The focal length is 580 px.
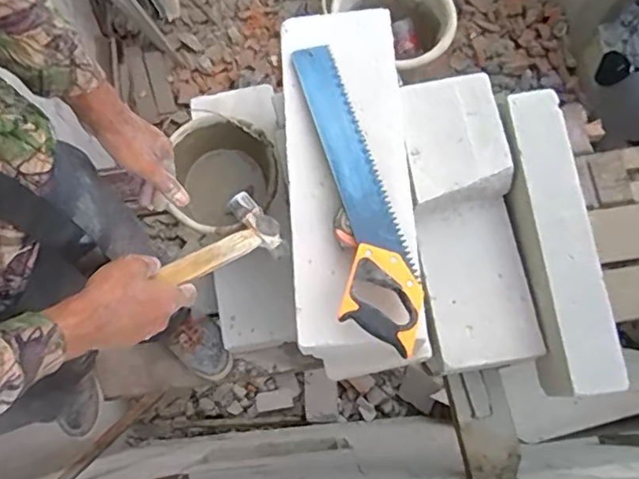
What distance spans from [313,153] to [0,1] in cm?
57.0

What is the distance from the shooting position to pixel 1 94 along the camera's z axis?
0.49m

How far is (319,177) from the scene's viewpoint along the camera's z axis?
968mm

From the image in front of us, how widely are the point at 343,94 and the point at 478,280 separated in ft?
1.63

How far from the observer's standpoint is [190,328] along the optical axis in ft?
4.17

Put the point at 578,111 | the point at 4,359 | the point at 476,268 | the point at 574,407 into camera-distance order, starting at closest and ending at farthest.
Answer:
the point at 4,359 < the point at 476,268 < the point at 578,111 < the point at 574,407

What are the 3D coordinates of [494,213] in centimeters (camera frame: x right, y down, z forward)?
(37.3, -5.5, 124.7)

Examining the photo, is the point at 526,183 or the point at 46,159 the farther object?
the point at 526,183

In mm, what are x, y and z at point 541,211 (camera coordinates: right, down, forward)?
(449, -55, 1189)

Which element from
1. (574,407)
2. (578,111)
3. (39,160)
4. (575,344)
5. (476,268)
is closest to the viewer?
(39,160)

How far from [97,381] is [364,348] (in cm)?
65.4

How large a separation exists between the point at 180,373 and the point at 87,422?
0.740 feet

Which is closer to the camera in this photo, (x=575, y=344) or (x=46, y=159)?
(x=46, y=159)

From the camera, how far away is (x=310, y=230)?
3.119ft

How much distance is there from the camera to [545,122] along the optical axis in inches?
47.05

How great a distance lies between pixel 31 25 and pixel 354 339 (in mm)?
601

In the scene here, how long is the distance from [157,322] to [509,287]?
86.4 centimetres

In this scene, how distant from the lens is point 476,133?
1.23 meters

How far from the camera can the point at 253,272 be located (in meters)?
1.28

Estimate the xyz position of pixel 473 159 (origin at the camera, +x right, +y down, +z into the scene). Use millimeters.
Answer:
(313, -163, 1191)

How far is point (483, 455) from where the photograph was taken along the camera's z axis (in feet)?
4.22

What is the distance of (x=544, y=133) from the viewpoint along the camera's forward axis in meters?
1.19

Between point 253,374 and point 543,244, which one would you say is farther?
point 253,374
